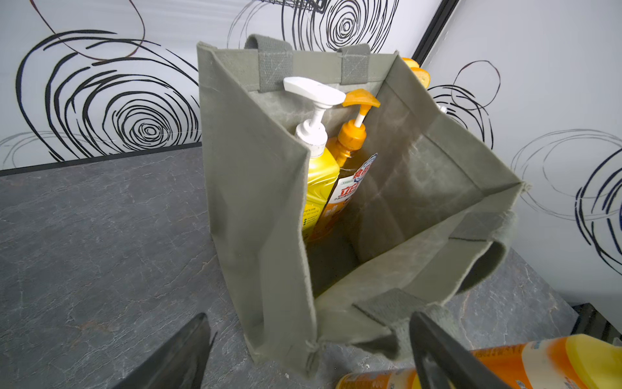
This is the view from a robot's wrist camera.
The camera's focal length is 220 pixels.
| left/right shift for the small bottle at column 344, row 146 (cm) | 4.8 right |
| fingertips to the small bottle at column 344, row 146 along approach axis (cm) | 22.8 |
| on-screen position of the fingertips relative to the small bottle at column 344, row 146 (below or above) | below |
